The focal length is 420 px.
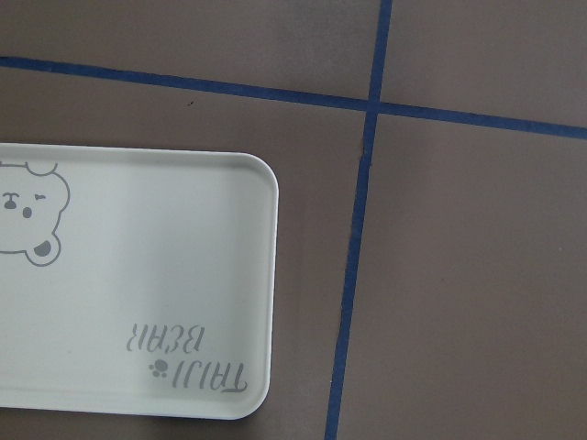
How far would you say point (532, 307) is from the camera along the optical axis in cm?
36.8

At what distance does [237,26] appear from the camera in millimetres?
378

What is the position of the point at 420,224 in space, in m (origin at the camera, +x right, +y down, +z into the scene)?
(0.110, 0.005, 0.370)

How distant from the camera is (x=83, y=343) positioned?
0.365 meters

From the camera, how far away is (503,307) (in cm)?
36.8

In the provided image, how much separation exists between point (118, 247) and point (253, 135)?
0.501ft

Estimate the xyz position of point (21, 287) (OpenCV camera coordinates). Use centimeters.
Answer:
(-23.7, 6.0, 36.7)

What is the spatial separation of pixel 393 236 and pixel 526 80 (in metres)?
0.182

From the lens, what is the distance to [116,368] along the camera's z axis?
1.195 feet

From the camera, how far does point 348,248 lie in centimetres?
36.9

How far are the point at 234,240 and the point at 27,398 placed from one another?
0.221 meters

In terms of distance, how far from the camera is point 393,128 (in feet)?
1.227

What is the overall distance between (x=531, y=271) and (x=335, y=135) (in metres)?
0.208

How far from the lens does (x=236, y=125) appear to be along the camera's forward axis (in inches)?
14.74

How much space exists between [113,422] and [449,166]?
36.6 cm

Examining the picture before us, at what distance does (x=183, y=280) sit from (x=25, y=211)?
0.152 metres

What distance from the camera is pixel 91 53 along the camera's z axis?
37.8 cm

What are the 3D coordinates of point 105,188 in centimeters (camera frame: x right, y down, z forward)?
(-16.5, -2.6, 37.0)
